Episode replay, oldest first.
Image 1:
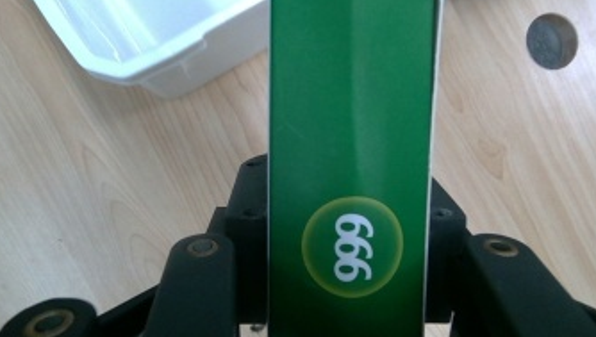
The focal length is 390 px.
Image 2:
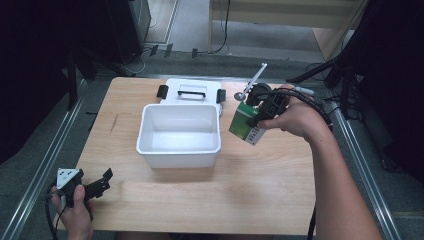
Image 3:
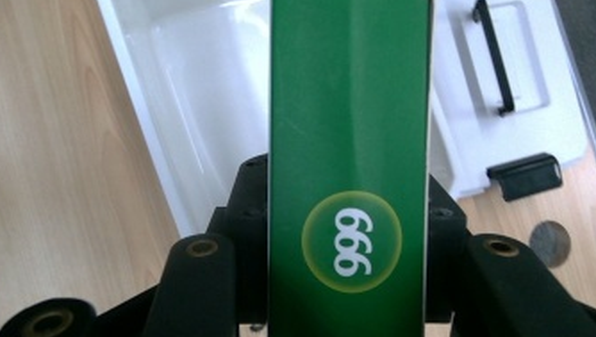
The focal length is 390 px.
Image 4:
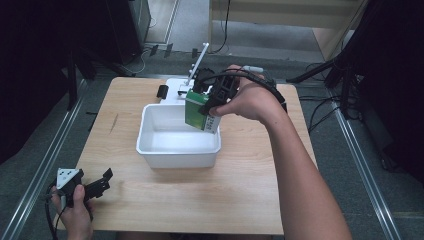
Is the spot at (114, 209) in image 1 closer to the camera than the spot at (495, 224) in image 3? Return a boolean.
true
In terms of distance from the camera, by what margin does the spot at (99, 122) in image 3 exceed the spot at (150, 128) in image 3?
112 mm
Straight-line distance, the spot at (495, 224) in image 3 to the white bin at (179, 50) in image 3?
348 mm
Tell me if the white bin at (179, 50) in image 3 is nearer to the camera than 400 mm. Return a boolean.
true
